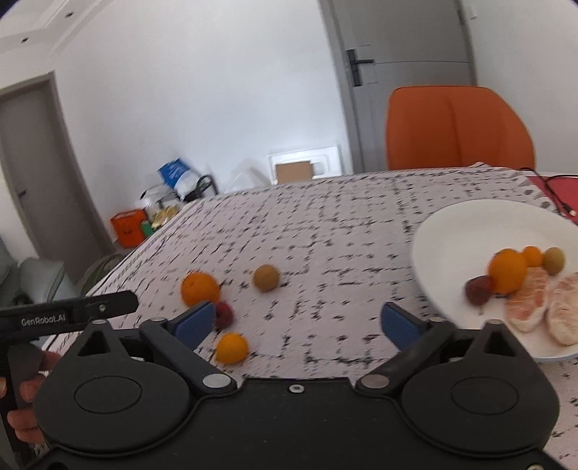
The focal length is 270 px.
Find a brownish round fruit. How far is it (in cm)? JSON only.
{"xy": [266, 277], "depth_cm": 25.5}
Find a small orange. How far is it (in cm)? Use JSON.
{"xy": [231, 348], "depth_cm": 18.8}
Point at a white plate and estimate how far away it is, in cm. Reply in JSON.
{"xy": [470, 231], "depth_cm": 23.5}
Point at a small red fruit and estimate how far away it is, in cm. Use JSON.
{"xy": [225, 313], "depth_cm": 22.4}
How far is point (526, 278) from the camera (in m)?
0.158
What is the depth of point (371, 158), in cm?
161.4
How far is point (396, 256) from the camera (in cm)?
26.2
